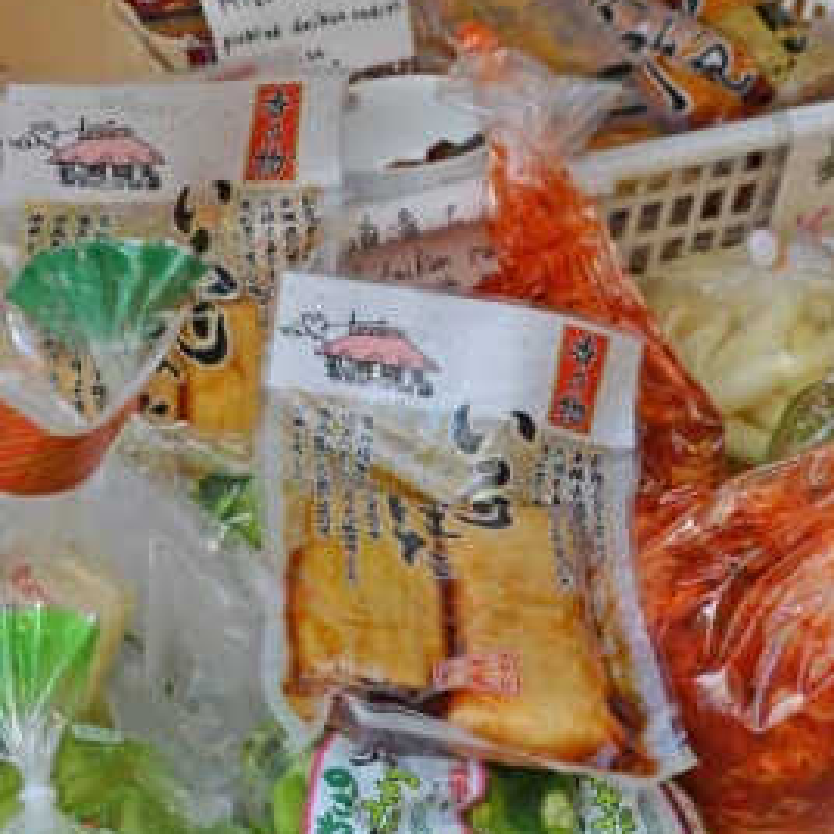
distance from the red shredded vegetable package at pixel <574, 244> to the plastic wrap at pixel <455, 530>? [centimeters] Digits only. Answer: 17.3
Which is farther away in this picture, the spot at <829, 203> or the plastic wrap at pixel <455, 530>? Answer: spot at <829, 203>
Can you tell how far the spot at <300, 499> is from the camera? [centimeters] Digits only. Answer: 116.3
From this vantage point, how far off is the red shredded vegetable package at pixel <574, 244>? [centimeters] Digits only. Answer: 127.4
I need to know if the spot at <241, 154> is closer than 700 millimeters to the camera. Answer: No
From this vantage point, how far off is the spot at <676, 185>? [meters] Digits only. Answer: 1.380
